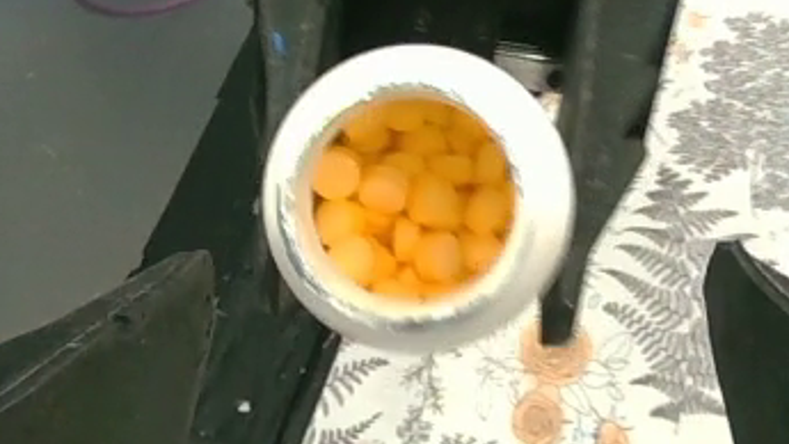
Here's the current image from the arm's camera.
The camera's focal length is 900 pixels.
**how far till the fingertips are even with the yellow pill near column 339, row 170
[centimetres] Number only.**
2.5

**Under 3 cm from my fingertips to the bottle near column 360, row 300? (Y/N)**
Y

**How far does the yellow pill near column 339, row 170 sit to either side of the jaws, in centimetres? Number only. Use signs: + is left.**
2.3

